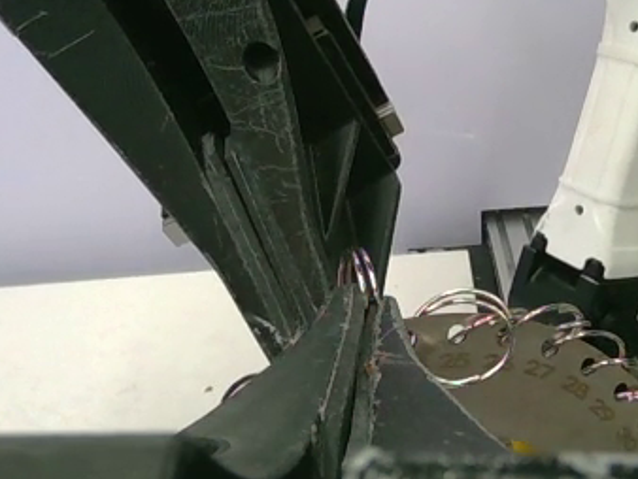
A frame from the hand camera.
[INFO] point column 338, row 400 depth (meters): 0.091
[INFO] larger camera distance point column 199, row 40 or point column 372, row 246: point column 372, row 246
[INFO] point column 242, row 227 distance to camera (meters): 0.171
